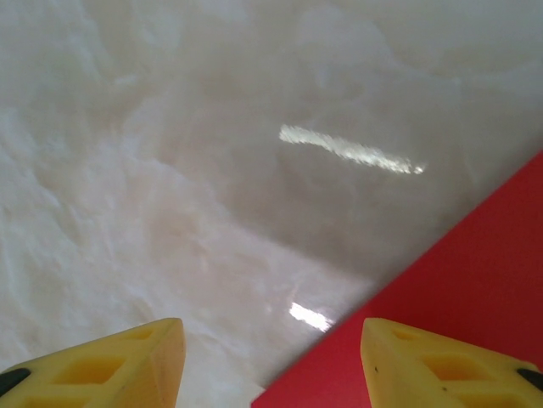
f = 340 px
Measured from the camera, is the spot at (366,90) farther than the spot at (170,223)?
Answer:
no
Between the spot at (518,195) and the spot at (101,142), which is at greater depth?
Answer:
spot at (101,142)
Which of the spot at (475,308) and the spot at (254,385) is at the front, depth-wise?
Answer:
spot at (475,308)
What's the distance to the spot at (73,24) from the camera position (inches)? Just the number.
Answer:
5.9
